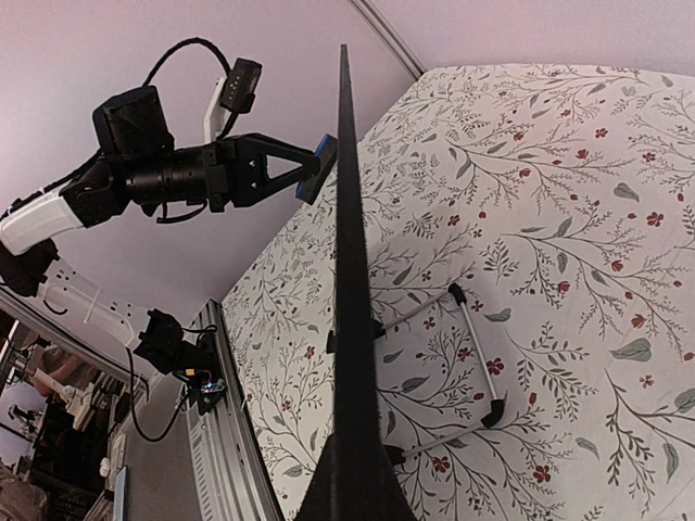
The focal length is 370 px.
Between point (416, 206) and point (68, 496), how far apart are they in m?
3.771

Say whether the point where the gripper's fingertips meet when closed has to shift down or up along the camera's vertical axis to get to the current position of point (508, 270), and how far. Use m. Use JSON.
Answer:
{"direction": "up", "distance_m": 0.040}

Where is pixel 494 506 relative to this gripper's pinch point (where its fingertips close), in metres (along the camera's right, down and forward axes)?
(0.108, 0.135, 0.129)

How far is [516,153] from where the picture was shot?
42.2 centimetres

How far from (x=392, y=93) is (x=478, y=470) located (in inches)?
31.20

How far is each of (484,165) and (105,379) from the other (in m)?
1.404

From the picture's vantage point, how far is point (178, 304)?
79.4 centimetres

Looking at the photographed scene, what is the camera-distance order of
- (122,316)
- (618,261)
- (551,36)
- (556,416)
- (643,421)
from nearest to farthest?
(643,421) < (556,416) < (618,261) < (551,36) < (122,316)

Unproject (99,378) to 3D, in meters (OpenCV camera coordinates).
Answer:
(-1.014, 0.486, 1.216)

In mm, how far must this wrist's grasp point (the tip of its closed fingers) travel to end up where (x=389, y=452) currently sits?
254

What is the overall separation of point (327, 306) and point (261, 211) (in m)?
0.369

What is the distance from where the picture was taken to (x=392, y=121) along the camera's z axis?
2.347 feet

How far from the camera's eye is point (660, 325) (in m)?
0.209

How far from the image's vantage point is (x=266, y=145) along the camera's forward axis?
329 millimetres

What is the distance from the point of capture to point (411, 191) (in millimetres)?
532

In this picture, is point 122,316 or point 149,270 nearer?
point 122,316

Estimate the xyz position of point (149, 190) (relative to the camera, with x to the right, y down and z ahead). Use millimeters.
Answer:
(-205, -70, 339)

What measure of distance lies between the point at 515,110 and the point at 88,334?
97.5 cm

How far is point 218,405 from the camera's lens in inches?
21.56

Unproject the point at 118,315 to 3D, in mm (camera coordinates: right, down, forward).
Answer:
(-368, 91, 509)

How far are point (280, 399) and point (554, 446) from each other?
34.2cm

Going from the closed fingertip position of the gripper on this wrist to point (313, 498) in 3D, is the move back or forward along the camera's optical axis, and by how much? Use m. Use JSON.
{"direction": "back", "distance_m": 0.030}

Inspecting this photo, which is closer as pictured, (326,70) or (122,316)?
(122,316)

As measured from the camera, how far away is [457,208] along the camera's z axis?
441 millimetres

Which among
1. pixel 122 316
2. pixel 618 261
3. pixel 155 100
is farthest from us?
pixel 122 316

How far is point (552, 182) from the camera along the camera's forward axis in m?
0.359

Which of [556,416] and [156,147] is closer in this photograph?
[556,416]
